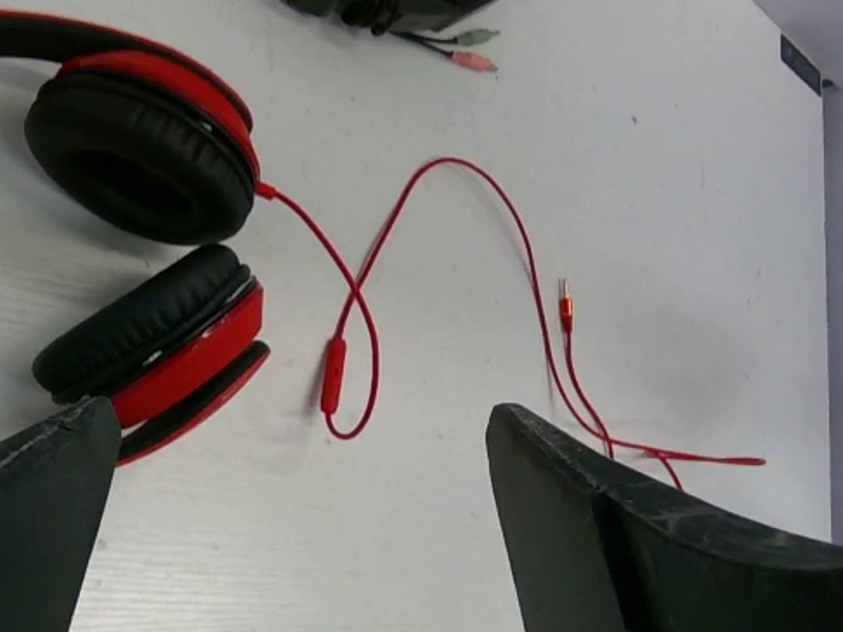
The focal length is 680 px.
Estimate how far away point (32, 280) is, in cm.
28.5
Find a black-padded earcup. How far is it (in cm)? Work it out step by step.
Pixel: (118, 141)
Edge pixels: (37, 100), (246, 216)
Span in pixels = sqrt((246 - 37)^2 + (216 - 100)^2) = 239 px
Real span: about 8.4 cm
Distance = focal length * real span / span in pixels = 680 * 8.4 / 239 = 23.9 cm
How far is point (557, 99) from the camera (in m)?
0.50
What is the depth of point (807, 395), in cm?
71.0
